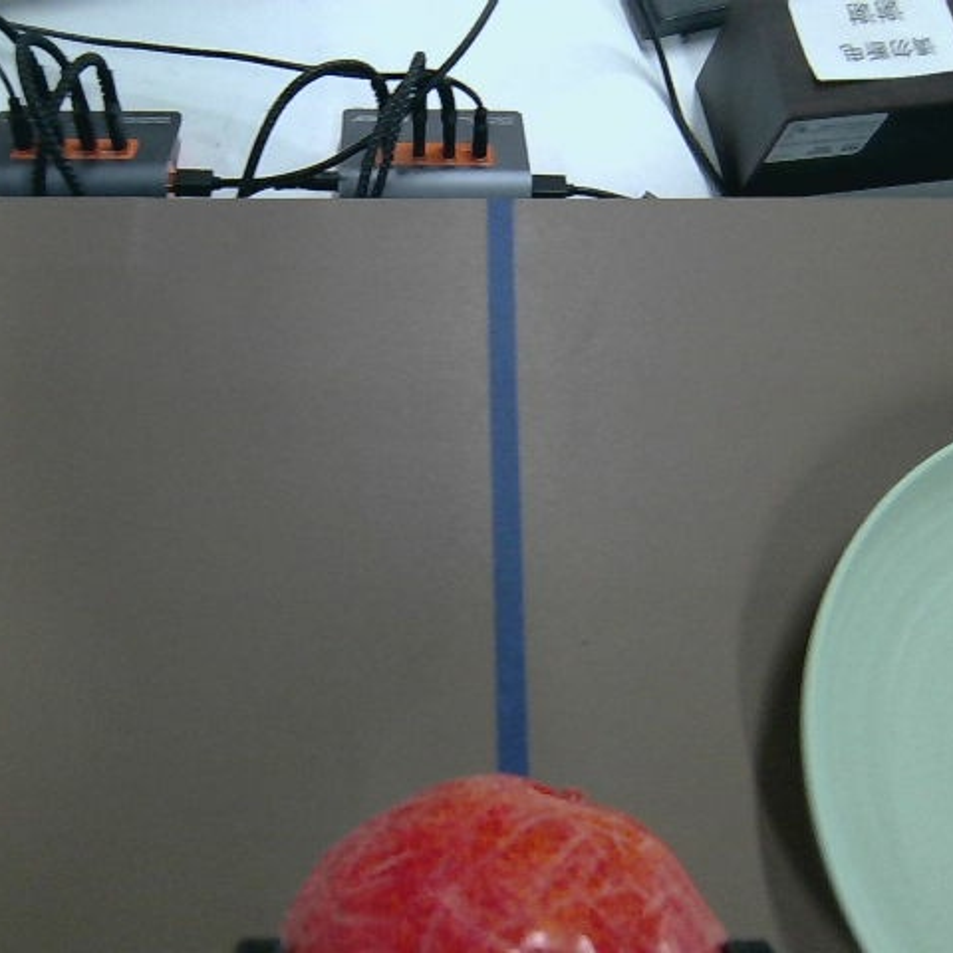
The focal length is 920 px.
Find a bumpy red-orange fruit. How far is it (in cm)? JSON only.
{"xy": [491, 862], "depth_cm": 12.9}
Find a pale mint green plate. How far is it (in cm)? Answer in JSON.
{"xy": [932, 660], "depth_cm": 30.9}
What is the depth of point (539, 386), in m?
0.34
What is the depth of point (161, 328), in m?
0.34
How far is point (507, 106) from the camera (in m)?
0.50
